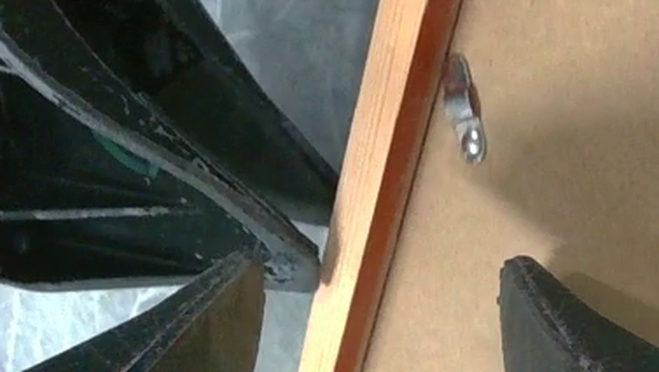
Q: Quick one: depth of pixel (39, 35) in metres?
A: It's roughly 0.161 m from the lens.
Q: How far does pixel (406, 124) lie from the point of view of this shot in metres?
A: It's 0.170 m away.
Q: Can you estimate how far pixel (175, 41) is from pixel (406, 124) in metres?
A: ~0.064 m
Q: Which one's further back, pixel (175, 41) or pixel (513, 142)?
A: Pixel (175, 41) lies farther out.
